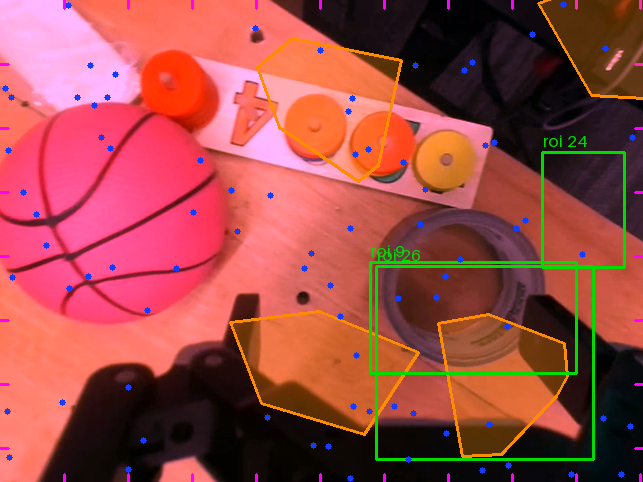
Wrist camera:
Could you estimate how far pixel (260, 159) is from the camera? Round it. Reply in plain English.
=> The depth at pixel (260, 159) is 31 cm.
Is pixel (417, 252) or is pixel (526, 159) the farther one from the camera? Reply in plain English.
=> Between pixel (526, 159) and pixel (417, 252), the one that lies farther from the camera is pixel (526, 159).
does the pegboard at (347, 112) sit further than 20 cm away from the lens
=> Yes
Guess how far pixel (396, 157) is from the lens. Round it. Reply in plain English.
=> The depth of pixel (396, 157) is 29 cm.
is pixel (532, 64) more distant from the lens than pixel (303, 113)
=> Yes
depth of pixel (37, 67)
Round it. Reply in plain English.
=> The camera is separated from pixel (37, 67) by 29 cm.
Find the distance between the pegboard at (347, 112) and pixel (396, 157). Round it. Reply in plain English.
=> Measured point to point, the pegboard at (347, 112) and pixel (396, 157) are 4 cm apart.
